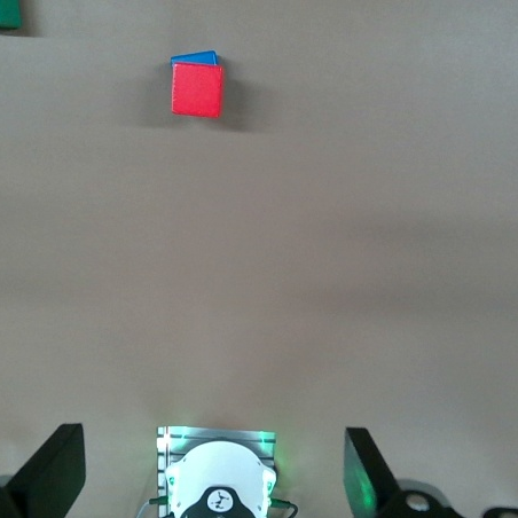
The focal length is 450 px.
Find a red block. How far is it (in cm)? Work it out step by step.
Position in the image: (195, 83)
Opposite edges: (172, 88), (222, 92)
Size in the image = sqrt((222 - 172)**2 + (92 - 88)**2) = 50 px
Physical size ~ 5.0 cm
Depth = focal length * physical size / size in the image = 450 * 5.0 / 50 = 45.0 cm
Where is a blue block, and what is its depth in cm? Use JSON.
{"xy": [205, 57], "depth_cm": 47.9}
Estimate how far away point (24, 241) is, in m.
0.60
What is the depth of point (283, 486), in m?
0.78
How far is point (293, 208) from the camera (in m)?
0.59
